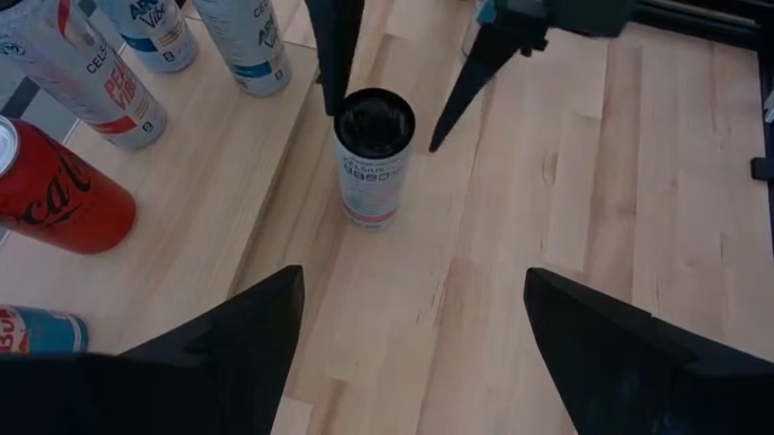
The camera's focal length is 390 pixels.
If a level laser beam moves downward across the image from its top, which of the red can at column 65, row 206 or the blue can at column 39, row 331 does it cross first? the red can
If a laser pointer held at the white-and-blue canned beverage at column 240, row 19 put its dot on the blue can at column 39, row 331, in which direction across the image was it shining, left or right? left
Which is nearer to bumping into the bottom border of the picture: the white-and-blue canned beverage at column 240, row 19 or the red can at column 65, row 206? the red can
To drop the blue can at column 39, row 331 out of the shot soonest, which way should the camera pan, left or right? right
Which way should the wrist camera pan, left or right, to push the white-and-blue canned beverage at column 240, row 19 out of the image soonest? right
